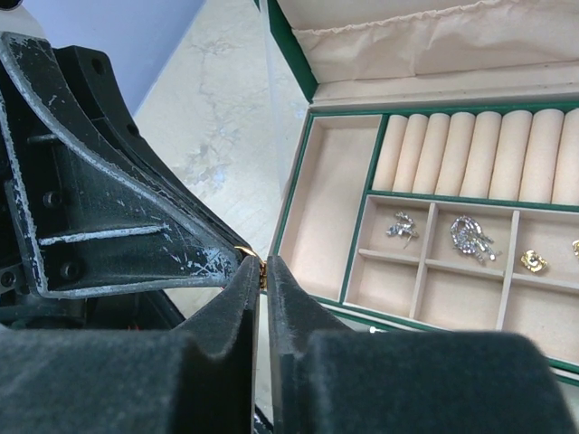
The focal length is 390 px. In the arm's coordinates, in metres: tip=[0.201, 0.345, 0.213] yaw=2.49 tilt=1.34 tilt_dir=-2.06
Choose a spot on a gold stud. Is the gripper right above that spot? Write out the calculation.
Gold stud: at (532, 261)
Spot straight below the gripper: (385, 314)
Gap right in the picture ≈ 0.089 m
Gap up in the picture ≈ 0.025 m
Picture right, in the arm's axes = (cos(yaw), sin(yaw)) = (cos(2.49), sin(2.49)) = (-0.795, 0.606)
Picture up, in the arm's axes = (-sin(yaw), cos(yaw)) = (-0.606, -0.795)
Move = gap right × picture right + gap up × picture up = 0.089 × (-0.795, 0.606) + 0.025 × (-0.606, -0.795) = (-0.086, 0.034) m
Target = tip + move = (0.201, 0.345) + (-0.086, 0.034) = (0.115, 0.379) m
Length of the move = √((-0.086)² + 0.034²) = 0.092 m
Lined up (within 0.02 m)? 0.092 ≥ 0.02, so no
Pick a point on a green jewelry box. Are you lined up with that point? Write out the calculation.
Green jewelry box: at (393, 284)
Spot straight below the gripper: (385, 314)
Gap right in the picture ≈ 0.004 m
Gap up in the picture ≈ 0.023 m
Picture right, in the arm's axes = (cos(yaw), sin(yaw)) = (cos(2.49), sin(2.49)) = (-0.795, 0.606)
Picture up, in the arm's axes = (-sin(yaw), cos(yaw)) = (-0.606, -0.795)
Move = gap right × picture right + gap up × picture up = 0.004 × (-0.795, 0.606) + 0.023 × (-0.606, -0.795) = (-0.017, -0.016) m
Target = tip + move = (0.201, 0.345) + (-0.017, -0.016) = (0.184, 0.329) m
Length of the move = √((-0.017)² + (-0.016)²) = 0.023 m
Lined up (within 0.02 m)? 0.023 ≥ 0.02, so no
